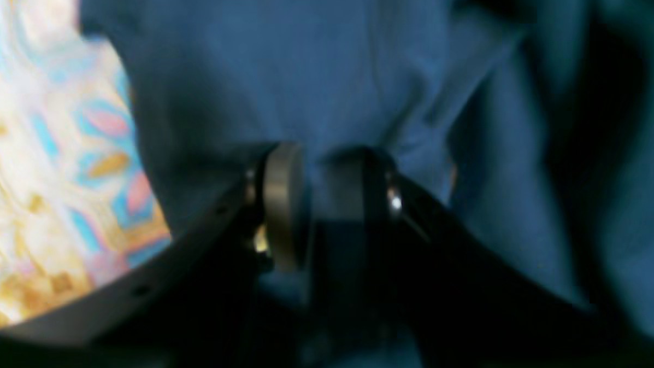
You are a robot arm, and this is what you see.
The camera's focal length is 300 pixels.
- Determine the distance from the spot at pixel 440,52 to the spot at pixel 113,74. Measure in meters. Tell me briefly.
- About 0.133 m, straight-line.
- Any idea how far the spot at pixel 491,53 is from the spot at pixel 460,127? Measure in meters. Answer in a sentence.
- It's about 0.029 m.
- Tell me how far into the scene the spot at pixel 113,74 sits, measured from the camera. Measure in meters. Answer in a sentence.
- I'd say 0.125 m.
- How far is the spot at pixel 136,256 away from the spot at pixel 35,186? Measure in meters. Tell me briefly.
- Around 0.049 m, point to point.
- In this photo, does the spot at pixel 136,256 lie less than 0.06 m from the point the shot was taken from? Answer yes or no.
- no
